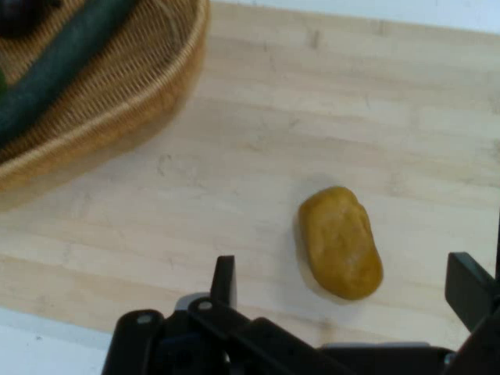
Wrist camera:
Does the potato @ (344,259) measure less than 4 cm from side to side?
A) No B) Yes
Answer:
A
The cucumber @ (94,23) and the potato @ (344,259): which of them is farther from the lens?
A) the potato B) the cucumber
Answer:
B
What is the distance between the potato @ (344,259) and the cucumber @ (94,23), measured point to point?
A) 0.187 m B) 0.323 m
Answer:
B
